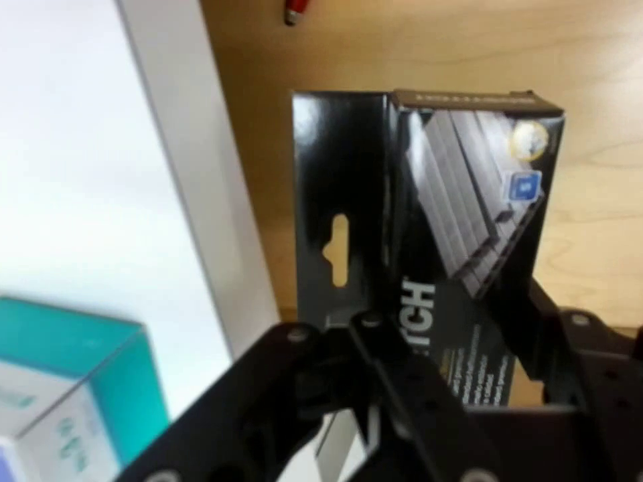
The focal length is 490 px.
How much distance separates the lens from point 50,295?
20.0 centimetres

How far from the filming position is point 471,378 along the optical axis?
150 mm

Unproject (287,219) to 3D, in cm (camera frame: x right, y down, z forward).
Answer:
(-2.3, -1.4, 33.7)

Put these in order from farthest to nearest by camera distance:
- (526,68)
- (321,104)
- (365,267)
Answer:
(526,68)
(365,267)
(321,104)

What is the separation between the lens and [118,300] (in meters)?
0.19

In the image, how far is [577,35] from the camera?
23.1 centimetres

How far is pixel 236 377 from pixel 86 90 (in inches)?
3.94

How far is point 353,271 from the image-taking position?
173mm

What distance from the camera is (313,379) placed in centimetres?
11.6

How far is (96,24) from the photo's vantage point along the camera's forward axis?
0.455ft

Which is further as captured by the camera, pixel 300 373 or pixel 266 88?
pixel 266 88

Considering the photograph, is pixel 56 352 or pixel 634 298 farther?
pixel 634 298

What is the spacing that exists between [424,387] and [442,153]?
5.8cm

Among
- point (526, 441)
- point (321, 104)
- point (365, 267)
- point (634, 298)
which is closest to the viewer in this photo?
point (526, 441)

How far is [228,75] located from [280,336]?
228 mm

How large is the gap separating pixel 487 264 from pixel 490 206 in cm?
1.8

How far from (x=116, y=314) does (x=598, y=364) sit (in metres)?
0.16

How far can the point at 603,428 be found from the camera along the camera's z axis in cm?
7.7

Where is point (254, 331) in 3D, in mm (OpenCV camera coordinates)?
(-27, 37, 200)

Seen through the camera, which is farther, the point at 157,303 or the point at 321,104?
the point at 157,303

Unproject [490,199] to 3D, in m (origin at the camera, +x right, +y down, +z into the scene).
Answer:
(0.044, -0.011, 0.125)

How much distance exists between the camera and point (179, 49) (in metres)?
0.16

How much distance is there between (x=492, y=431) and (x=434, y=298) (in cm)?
5.4
